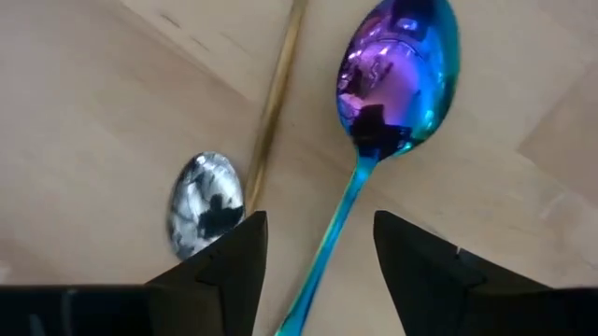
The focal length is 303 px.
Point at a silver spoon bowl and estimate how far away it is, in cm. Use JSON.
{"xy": [206, 199], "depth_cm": 13.9}
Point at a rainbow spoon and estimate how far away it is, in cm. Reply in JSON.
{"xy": [388, 85], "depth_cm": 11.0}
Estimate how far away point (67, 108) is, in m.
0.137
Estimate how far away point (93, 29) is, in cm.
13.0
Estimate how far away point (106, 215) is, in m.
0.146
